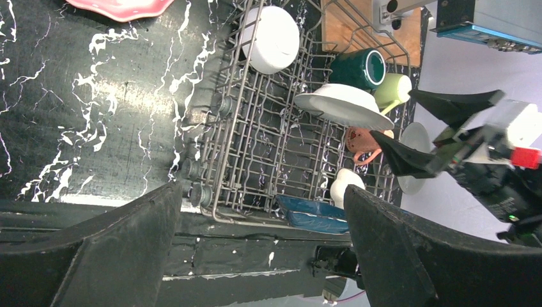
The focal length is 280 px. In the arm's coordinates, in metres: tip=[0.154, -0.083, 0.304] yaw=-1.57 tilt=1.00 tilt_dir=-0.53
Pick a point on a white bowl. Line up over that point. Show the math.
White bowl: at (275, 49)
Going straight down, the gripper lands at: (132, 157)
Offset right in the picture ≈ 0.199 m
Offset up in the picture ≈ 0.167 m
Picture right, in the arm's axes = (cos(yaw), sin(yaw)) = (cos(-1.57), sin(-1.57)) = (0.001, -1.000)
Picture up, in the arm's axes = (-sin(yaw), cos(yaw)) = (1.000, 0.001)
Move = offset right × picture right + offset up × picture up = 0.199 × (0.001, -1.000) + 0.167 × (1.000, 0.001) = (0.167, -0.199) m
Target = tip + move = (0.154, -0.083) + (0.167, -0.199) = (0.321, -0.282) m
Length of the move = √(0.167² + (-0.199)²) = 0.260 m
Lined up before the move (within 0.02 m)? 0.260 ≥ 0.02, so no
